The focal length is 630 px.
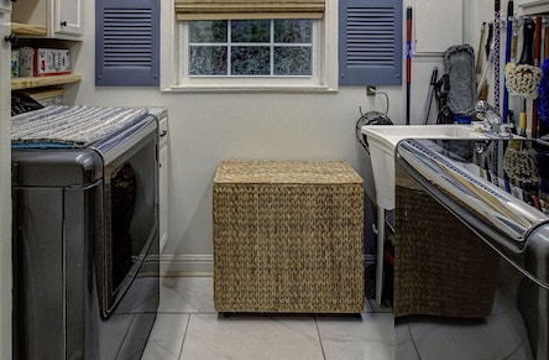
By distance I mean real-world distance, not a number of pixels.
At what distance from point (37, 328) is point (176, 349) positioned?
3.79 ft

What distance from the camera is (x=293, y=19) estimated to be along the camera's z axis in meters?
3.61

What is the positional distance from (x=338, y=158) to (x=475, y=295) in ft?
7.92

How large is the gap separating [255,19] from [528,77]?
5.74 feet

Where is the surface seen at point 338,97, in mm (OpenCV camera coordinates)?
(365, -475, 3633)

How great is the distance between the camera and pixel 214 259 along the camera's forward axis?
304cm

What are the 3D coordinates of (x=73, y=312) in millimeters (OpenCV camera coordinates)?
(-530, 349, 1661)

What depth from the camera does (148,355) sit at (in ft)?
8.66

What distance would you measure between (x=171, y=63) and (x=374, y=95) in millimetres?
1169

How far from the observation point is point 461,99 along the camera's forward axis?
11.3ft

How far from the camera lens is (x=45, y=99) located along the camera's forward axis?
3222mm

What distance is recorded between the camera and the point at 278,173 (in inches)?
126

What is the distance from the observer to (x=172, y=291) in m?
3.46

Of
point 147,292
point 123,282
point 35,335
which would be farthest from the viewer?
point 147,292

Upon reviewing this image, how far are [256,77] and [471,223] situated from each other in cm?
264

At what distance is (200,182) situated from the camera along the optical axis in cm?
368

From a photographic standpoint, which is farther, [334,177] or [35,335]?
[334,177]

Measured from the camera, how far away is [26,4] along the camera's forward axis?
2.78m

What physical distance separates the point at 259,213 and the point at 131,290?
91 cm

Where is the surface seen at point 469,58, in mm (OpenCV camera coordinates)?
(1066, -663, 3475)

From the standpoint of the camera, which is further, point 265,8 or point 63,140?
point 265,8

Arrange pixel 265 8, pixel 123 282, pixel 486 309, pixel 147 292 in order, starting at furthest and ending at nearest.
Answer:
pixel 265 8 > pixel 147 292 > pixel 123 282 > pixel 486 309

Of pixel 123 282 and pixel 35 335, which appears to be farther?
pixel 123 282
